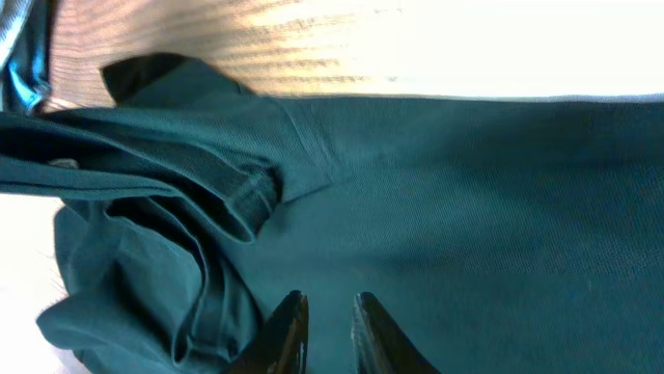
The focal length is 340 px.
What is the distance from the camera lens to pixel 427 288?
0.15 meters

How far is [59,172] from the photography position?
0.16 m

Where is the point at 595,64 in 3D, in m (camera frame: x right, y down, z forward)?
(0.090, -0.041, 0.113)

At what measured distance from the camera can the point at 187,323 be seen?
189mm

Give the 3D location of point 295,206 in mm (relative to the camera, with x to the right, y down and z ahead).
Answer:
(-18, 11, 182)

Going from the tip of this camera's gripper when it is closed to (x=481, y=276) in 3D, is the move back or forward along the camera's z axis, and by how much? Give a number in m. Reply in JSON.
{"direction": "forward", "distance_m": 0.042}

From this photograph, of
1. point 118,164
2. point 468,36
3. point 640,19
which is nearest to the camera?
point 640,19

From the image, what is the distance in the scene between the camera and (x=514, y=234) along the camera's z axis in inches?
5.10

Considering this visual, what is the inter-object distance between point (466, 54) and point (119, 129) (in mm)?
161

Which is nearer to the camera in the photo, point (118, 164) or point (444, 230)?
point (444, 230)

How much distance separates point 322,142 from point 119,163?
106 mm

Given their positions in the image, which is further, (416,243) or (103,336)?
(103,336)

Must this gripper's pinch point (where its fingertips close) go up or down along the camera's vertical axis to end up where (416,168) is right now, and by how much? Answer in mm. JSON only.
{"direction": "up", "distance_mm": 42}

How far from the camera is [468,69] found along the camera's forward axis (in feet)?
0.44

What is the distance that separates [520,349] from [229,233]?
0.466ft

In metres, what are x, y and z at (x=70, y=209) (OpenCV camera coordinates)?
(-0.212, 0.019, 0.272)

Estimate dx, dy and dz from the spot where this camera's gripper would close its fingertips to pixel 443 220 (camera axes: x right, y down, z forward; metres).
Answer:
(0.049, -0.020, 0.048)

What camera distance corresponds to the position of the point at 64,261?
26.9 cm

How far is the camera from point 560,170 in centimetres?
12.0

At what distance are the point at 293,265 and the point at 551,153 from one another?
0.431 ft

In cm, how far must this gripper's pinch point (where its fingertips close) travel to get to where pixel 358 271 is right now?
7.2

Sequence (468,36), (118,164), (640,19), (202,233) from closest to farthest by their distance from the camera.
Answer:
(640,19) < (468,36) < (118,164) < (202,233)

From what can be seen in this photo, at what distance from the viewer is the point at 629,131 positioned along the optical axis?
0.360 ft

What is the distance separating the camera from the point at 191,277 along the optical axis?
205 millimetres

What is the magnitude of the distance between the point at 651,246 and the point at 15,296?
0.60m

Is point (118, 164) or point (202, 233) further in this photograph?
point (202, 233)

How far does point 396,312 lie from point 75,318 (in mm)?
206
